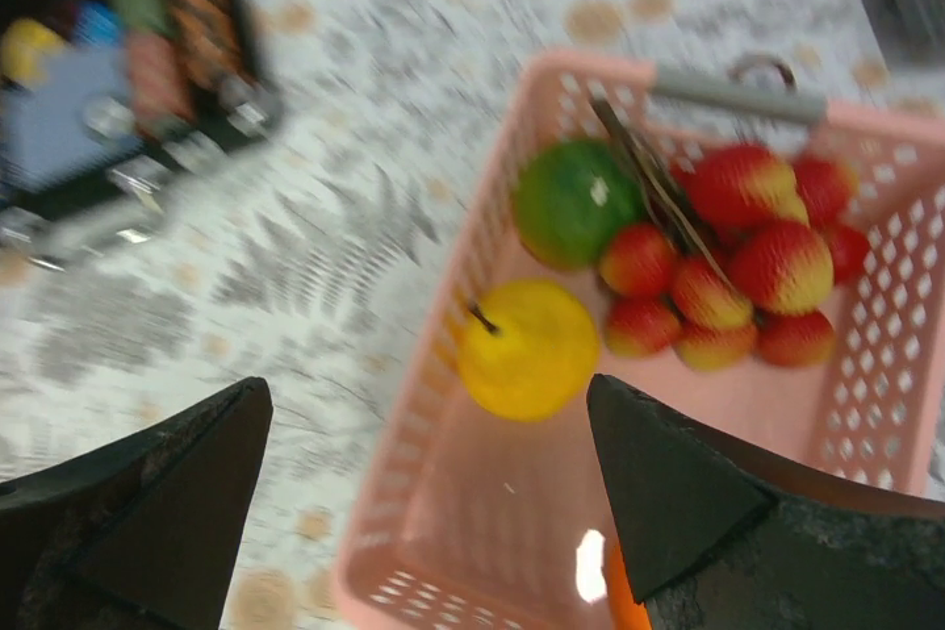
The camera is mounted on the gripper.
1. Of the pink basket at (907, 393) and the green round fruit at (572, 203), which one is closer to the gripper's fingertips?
the green round fruit
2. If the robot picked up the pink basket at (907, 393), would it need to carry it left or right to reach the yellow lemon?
left
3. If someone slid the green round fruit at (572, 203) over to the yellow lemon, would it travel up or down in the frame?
down
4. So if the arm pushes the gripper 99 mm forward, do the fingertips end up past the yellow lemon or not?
yes
